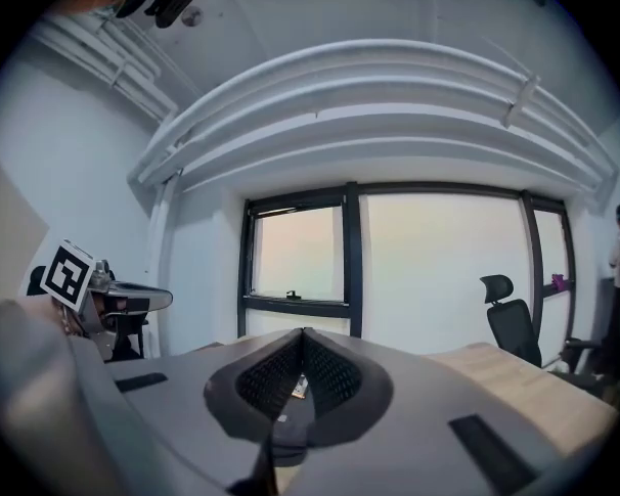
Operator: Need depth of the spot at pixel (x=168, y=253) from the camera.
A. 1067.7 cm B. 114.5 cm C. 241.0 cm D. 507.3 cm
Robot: B
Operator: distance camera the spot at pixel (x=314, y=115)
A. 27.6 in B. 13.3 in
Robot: A
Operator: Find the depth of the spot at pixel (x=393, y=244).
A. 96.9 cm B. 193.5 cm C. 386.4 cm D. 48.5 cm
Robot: A
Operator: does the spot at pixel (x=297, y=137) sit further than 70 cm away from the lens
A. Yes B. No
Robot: A
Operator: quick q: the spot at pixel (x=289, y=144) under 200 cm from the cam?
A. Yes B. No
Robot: A
